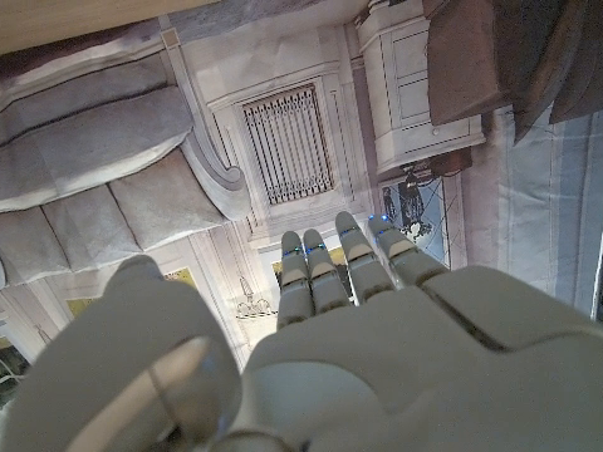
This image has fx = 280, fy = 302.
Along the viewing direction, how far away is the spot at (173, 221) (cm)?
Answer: 59.3 cm.
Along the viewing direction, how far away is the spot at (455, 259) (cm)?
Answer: 66.5 cm.
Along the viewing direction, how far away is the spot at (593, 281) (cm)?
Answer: 71.5 cm.
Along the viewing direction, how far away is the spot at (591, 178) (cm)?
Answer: 62.4 cm.
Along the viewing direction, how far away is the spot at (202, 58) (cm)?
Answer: 49.3 cm.
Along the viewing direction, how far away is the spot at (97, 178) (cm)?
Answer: 53.6 cm.
